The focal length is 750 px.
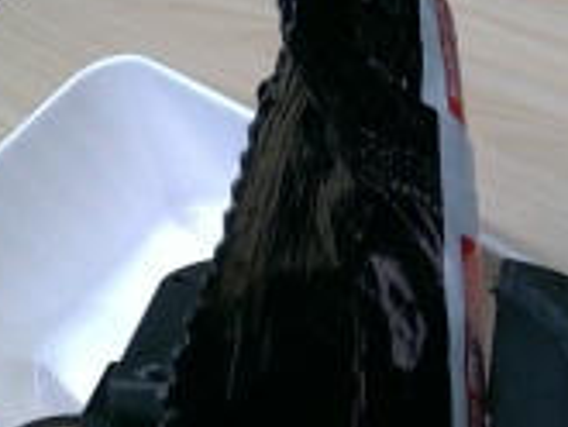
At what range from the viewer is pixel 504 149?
32.8 cm

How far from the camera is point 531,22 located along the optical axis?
36.4cm

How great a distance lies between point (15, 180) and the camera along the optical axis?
29.7 cm

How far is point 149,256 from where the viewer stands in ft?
1.153

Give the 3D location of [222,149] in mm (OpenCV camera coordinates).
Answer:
(-24, -25, 300)

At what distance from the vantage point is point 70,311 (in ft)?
1.114

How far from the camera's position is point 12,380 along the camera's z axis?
1.033 ft

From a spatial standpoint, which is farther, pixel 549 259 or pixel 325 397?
pixel 549 259

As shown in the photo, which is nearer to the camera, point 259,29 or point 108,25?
point 259,29

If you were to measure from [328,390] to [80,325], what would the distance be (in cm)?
29.1

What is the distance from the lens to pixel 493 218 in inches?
12.26

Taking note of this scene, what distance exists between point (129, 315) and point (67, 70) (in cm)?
18.7

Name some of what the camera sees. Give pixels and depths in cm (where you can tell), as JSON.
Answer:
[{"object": "bag", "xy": [339, 315]}, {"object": "tray", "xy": [63, 194], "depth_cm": 31.4}]

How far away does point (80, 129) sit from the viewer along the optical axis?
0.306 m

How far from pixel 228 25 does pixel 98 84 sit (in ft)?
0.484

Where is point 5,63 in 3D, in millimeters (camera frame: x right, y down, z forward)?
(-177, -95, 483)

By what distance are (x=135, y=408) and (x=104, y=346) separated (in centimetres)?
27.4

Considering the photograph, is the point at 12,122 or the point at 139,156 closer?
the point at 139,156
